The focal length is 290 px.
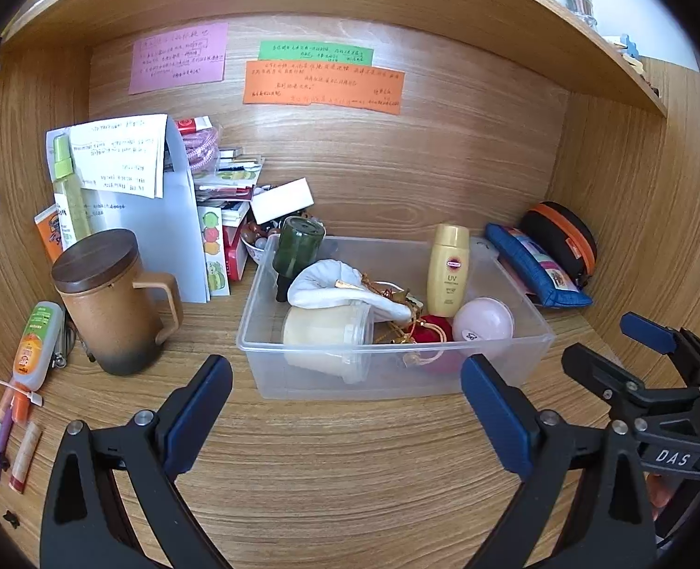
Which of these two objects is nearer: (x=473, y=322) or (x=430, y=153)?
(x=473, y=322)

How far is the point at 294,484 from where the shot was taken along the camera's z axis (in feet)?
0.539

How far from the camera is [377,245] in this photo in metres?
0.315

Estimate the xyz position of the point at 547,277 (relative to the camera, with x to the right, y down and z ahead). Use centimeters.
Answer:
(27.1, -0.9, 32.6)

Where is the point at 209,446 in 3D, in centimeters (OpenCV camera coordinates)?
(-10.7, 12.5, 17.5)

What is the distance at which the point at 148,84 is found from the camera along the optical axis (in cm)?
24.2

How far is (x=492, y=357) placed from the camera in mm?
206

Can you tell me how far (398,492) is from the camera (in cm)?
16.5

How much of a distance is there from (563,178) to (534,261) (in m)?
0.195

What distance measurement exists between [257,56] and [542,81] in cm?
44.5

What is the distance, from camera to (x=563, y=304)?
31.5cm

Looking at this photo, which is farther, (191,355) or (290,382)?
(191,355)

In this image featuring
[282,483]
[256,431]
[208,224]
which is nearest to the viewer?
[282,483]

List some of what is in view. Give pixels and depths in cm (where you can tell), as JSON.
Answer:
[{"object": "tube", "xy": [38, 344]}, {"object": "spray bottle", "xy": [69, 195]}, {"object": "white pouch", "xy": [329, 291], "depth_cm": 22.4}, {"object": "tape roll", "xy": [327, 337], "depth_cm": 21.1}, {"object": "clear plastic bin", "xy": [385, 381]}, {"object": "yellow sunscreen bottle", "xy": [449, 270], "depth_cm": 29.9}]

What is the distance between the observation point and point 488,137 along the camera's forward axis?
37.0 cm

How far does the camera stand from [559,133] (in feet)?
1.183

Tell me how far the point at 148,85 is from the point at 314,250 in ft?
1.111

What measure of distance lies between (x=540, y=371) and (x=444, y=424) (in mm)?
150
